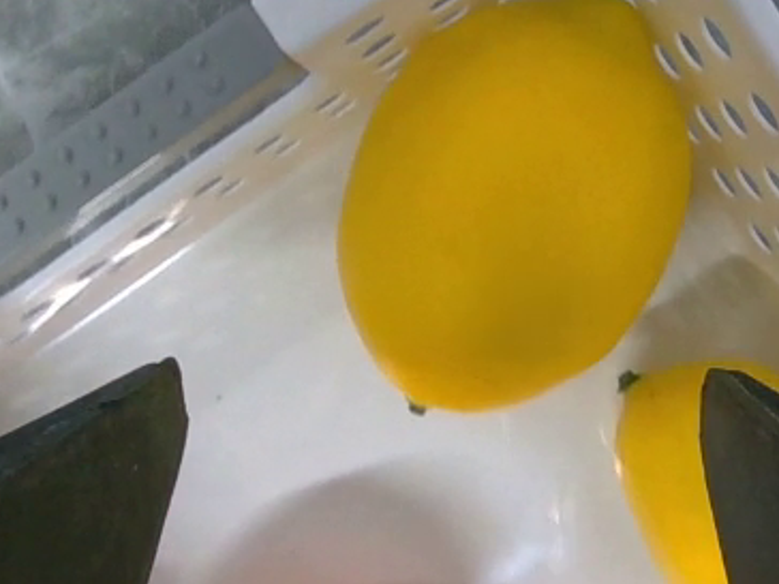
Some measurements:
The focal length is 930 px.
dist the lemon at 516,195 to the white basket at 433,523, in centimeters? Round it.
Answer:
10 centimeters.
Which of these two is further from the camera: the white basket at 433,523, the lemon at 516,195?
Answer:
The white basket.
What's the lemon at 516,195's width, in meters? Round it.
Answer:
0.07 meters.
